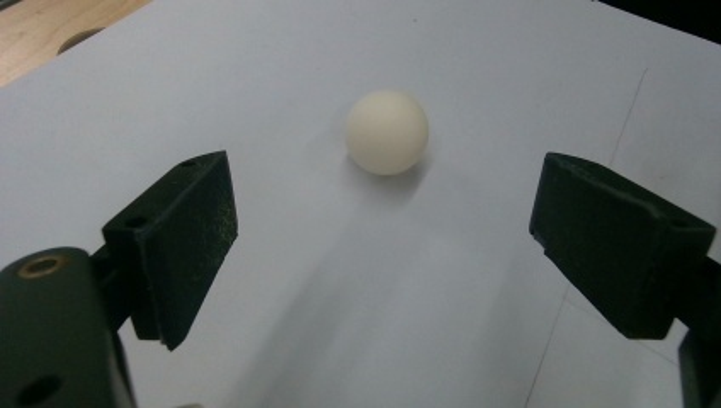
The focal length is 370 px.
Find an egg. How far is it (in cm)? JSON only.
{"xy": [386, 131], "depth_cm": 15.8}
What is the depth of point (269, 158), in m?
0.188
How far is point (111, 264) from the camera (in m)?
0.067
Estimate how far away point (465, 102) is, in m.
0.220
